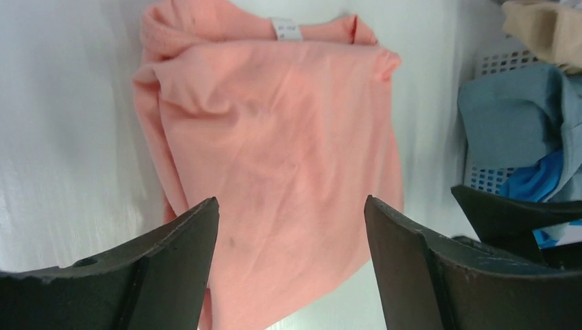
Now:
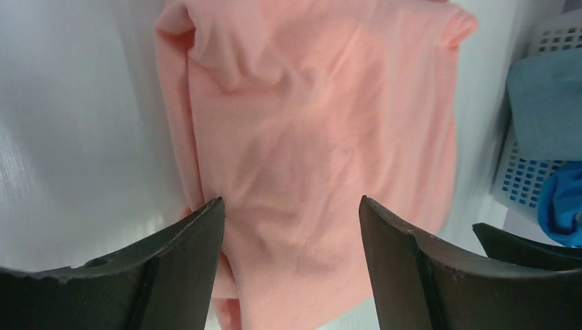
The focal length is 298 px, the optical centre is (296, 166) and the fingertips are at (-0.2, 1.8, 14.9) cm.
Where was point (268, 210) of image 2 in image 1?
[233, 213]
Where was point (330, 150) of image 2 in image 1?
[279, 164]
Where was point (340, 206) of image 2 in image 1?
[292, 209]
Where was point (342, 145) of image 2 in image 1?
[289, 160]
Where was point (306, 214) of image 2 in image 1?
[263, 216]
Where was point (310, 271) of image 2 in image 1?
[270, 265]
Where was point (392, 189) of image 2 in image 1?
[338, 196]
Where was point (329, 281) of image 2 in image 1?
[286, 274]
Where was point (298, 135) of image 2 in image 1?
[252, 154]
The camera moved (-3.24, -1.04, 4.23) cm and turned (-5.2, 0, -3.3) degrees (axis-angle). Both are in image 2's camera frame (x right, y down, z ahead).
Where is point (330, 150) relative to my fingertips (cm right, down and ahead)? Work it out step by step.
In image 1: (279, 164)
Lens distortion: small
Without the rotation = (279, 164) rotated by (5.2, 0, 3.3) degrees = (280, 136)
Parallax in x = 280 - 330 = -50 px
Pixels from centre = 280 - 296 = -16 px
Depth = (focal length * move right - pixels from centre * move ahead) / parallax = (298 * (-3.24) - (-16) * 4.23) / (-50) = (-965.52 - (-67.68)) / (-50) = -897.84 / (-50) = 18.0 cm
Right of the camera = (x - centre x) * depth / focal length = (330 - 296) * 18.0 / 298 = 2.1 cm
Down from the camera = (y - centre y) * depth / focal length = (150 - 166) * 18.0 / 298 = -1.0 cm
Offset = (right, down, depth) - fingertips = (2.1, -1.0, 18.0) - (-0.2, 1.8, 14.9) = (2.3, -2.8, 3.1) cm
Is that point where the fingertips would close? no
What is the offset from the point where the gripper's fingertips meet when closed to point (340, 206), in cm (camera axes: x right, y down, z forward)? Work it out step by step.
In image 1: (292, 209)
Lens distortion: small
Without the rotation = (292, 209) rotated by (5.2, 0, 3.3) degrees = (290, 181)
Parallax in x = 290 - 340 = -50 px
Pixels from centre = 290 - 296 = -6 px
Depth = (focal length * move right - pixels from centre * move ahead) / parallax = (298 * (-3.24) - (-6) * 4.23) / (-50) = (-965.52 - (-25.38)) / (-50) = -940.14 / (-50) = 18.8 cm
Right of the camera = (x - centre x) * depth / focal length = (340 - 296) * 18.8 / 298 = 2.8 cm
Down from the camera = (y - centre y) * depth / focal length = (206 - 166) * 18.8 / 298 = 2.5 cm
Offset = (right, down, depth) - fingertips = (2.8, 2.5, 18.8) - (-0.2, 1.8, 14.9) = (3.0, 0.7, 3.9) cm
Is that point where the fingertips would close? no
